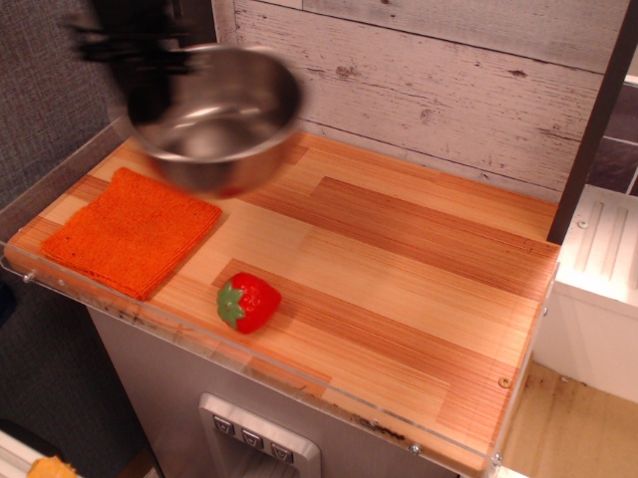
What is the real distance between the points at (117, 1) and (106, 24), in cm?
2.0
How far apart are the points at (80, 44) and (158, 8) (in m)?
0.065
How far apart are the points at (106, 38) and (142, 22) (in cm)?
2.4
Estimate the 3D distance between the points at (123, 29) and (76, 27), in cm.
4.5
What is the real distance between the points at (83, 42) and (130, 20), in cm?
6.1
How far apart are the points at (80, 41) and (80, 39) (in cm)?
0.1
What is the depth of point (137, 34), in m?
0.358
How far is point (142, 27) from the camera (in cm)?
36.3
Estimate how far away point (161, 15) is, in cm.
37.1
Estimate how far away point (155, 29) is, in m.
0.358
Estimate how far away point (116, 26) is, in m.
0.360
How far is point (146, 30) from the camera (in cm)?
35.9
